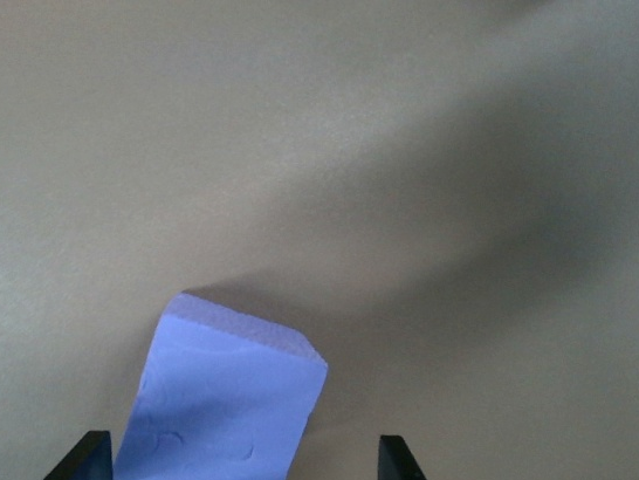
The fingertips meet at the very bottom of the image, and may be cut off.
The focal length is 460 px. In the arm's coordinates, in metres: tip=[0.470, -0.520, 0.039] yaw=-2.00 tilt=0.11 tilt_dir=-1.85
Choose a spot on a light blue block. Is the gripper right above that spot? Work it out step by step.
Light blue block: pixel (232, 381)
Going straight down, the gripper lands at: (245, 457)
Gap right in the picture ≈ -0.004 m
Gap up in the picture ≈ 0.032 m
Picture right, in the arm's axes = (cos(yaw), sin(yaw)) = (cos(-2.00), sin(-2.00)) = (-0.416, -0.909)
Picture up, in the arm's axes = (-sin(yaw), cos(yaw)) = (0.909, -0.416)
Move = gap right × picture right + gap up × picture up = -0.004 × (-0.416, -0.909) + 0.032 × (0.909, -0.416) = (0.031, -0.010) m
New position = tip + move = (0.470, -0.520) + (0.031, -0.010) = (0.501, -0.530) m
Length of the move = √(0.031² + (-0.010)²) = 0.033 m
Lined up (within 0.02 m)? 0.033 ≥ 0.02, so no
